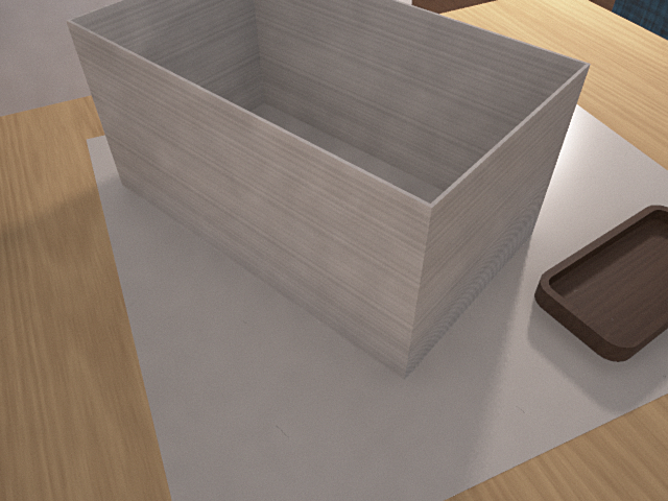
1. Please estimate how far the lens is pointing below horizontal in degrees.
46 degrees
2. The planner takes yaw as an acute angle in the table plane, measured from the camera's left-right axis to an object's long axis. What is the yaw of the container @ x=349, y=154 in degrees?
40 degrees
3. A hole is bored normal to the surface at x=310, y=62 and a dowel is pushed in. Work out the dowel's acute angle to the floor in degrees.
0 degrees
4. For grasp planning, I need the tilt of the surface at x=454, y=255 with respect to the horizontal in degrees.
90 degrees
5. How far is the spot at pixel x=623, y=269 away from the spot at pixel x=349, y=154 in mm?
193 millimeters
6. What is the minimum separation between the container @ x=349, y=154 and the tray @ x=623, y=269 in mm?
22 millimeters
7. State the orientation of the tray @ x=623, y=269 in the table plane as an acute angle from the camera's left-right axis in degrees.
35 degrees
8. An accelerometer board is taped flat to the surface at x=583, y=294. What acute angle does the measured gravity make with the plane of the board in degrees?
90 degrees
